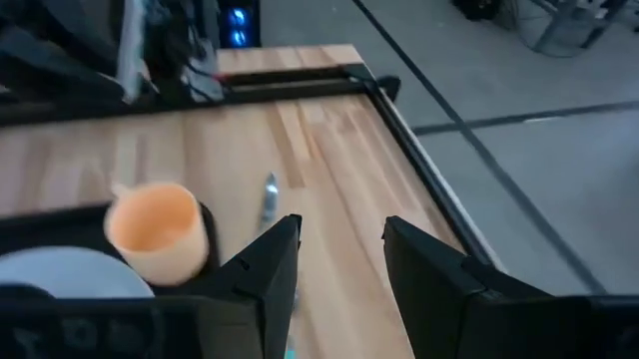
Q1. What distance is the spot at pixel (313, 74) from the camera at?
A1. It's roughly 65.1 centimeters from the lens.

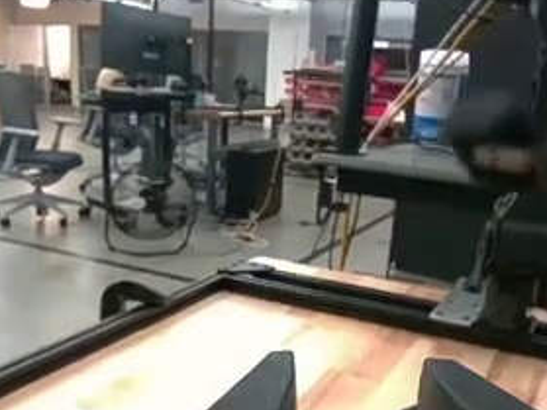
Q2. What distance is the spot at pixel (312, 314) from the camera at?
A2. It's roughly 77.4 centimeters from the lens.

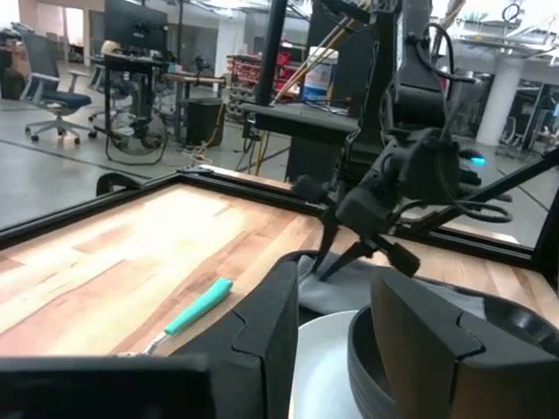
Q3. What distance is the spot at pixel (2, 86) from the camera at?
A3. It's roughly 526.8 centimeters from the lens.

